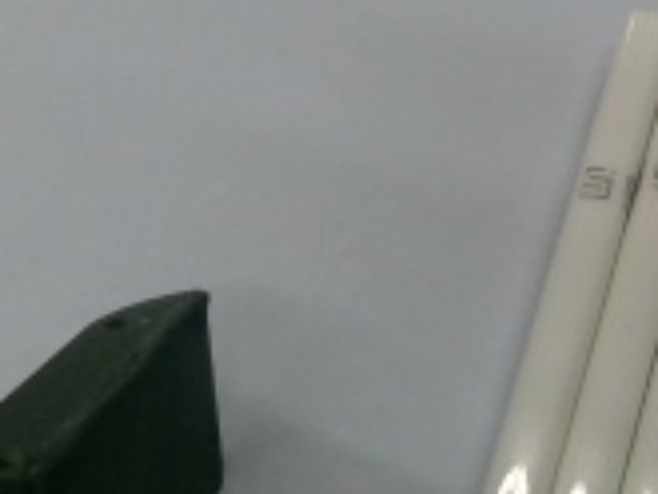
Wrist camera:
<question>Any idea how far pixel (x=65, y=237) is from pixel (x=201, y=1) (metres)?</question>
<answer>0.04 m</answer>
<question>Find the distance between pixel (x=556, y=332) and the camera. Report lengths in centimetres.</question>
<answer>About 10 cm.</answer>
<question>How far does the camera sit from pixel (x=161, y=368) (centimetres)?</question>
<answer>Close to 7 cm.</answer>
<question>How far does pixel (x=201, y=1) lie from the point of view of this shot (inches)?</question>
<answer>Approximately 6 in.</answer>
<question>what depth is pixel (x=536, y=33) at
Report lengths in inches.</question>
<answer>Close to 5 in.</answer>
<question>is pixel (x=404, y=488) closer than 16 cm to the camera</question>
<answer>yes</answer>
